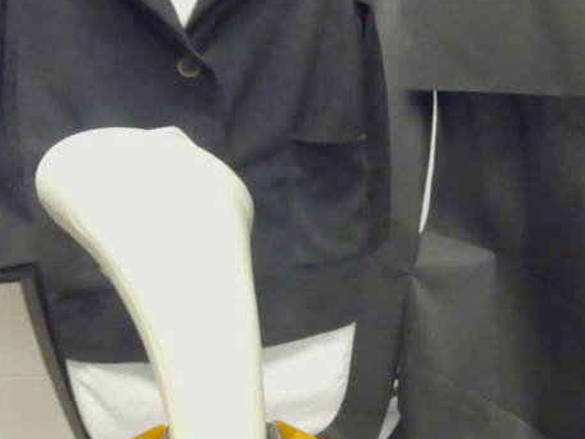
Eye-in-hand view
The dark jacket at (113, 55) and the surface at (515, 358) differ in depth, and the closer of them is the dark jacket at (113, 55).
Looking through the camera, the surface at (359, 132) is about 42 centimeters away.
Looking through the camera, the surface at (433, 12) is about 82 centimeters away.
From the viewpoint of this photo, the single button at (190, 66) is 34 centimeters away.
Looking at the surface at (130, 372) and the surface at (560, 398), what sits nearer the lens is the surface at (130, 372).
